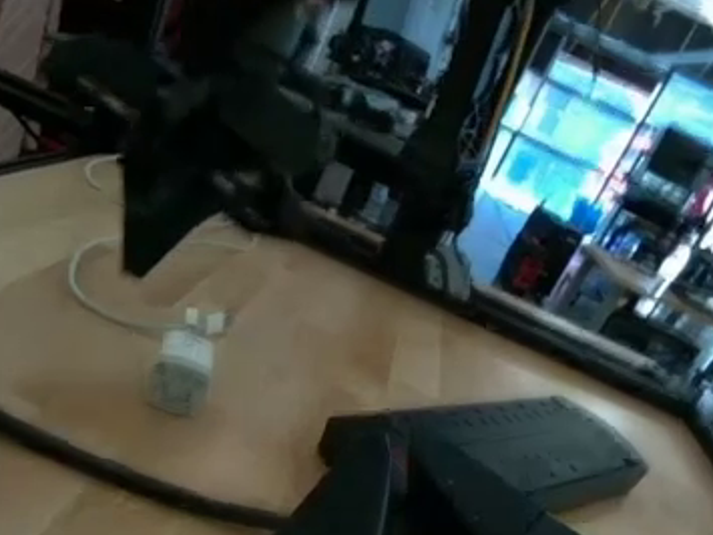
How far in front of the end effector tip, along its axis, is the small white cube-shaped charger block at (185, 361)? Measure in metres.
0.233m
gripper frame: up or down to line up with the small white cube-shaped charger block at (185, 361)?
Down
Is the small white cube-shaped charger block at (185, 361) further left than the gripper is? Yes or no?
Yes
